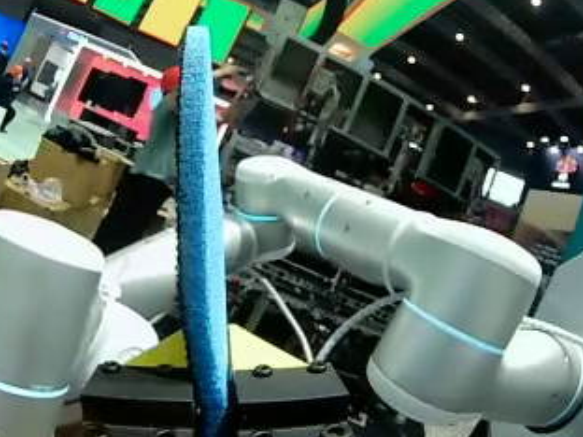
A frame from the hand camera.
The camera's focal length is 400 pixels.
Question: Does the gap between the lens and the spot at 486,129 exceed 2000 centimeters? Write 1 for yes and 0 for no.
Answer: 0

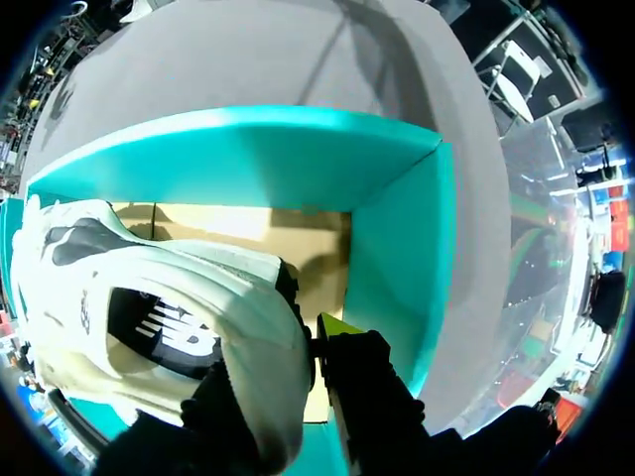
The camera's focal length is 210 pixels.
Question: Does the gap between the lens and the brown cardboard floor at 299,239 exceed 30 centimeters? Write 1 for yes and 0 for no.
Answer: 0

